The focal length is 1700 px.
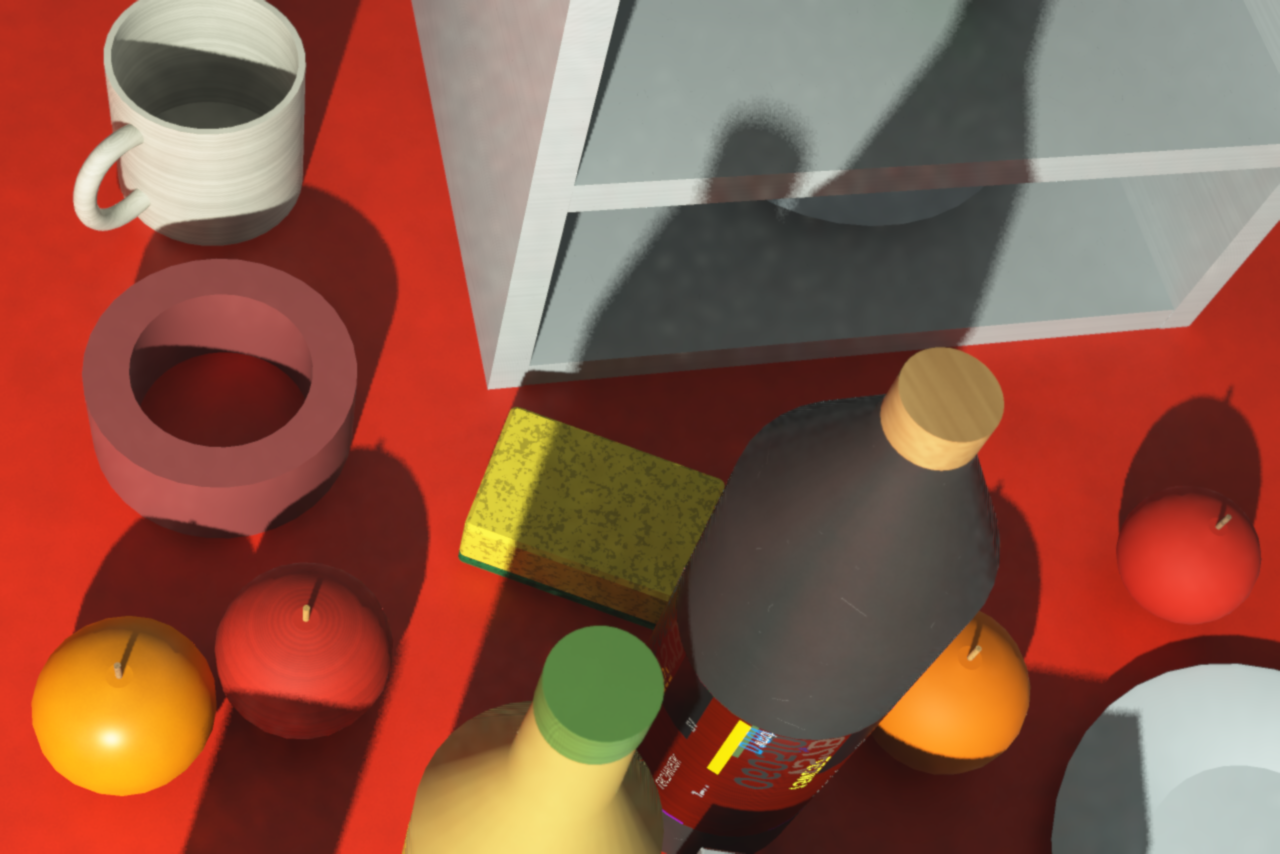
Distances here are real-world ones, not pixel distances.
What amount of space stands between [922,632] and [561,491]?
263mm

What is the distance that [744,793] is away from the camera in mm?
625

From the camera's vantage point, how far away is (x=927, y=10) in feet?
2.48

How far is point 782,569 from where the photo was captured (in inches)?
19.83

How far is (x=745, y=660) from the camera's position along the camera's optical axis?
54.3cm

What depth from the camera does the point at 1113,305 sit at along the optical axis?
871 mm

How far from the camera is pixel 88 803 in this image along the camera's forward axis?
0.67 m

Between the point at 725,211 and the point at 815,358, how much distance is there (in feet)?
0.29

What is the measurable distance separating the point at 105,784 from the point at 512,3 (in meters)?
0.34

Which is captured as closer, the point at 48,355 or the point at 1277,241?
the point at 48,355

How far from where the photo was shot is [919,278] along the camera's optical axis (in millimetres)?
856

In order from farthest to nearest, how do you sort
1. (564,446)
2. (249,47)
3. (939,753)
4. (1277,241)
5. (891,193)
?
(1277,241) > (891,193) > (249,47) > (564,446) > (939,753)

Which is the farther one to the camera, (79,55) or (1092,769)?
(79,55)

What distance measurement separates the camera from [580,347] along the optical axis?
79.8 cm

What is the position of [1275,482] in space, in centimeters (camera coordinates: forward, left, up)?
(85.7, -32.0, -2.8)

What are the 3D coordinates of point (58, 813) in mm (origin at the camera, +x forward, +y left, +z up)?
(667, 228, -152)

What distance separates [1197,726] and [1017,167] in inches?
10.45

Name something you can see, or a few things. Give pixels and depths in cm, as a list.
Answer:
- sponge (586,517): 73.5 cm
- mug (200,89): 83.6 cm
